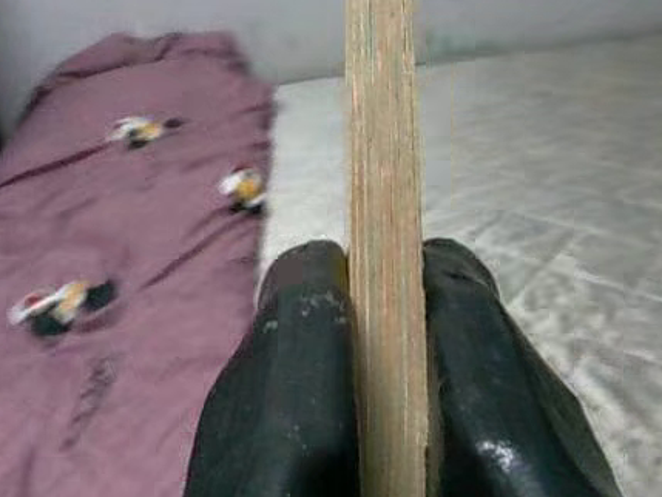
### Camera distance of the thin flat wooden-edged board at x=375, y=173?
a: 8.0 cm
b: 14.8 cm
a: 8.0 cm

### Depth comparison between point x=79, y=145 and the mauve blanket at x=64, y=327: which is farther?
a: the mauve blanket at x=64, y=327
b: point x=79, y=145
b: point x=79, y=145

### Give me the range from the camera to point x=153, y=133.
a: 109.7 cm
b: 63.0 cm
a: 109.7 cm

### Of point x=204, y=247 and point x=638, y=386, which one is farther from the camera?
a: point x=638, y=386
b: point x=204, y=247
b: point x=204, y=247

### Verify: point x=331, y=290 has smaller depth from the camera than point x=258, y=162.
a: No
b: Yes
b: Yes

